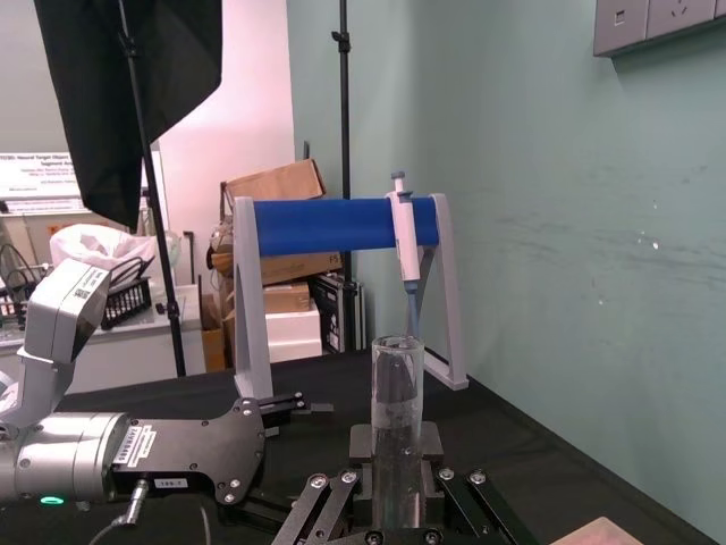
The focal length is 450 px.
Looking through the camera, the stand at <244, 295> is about 51.7 centimeters away.
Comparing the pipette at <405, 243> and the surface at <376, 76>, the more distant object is the surface at <376, 76>.
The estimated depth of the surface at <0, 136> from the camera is 211.9 centimeters.
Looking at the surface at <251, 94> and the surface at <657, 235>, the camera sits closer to the surface at <657, 235>.
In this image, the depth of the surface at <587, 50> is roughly 75.1 centimeters.
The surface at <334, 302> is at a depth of 170.8 centimeters.
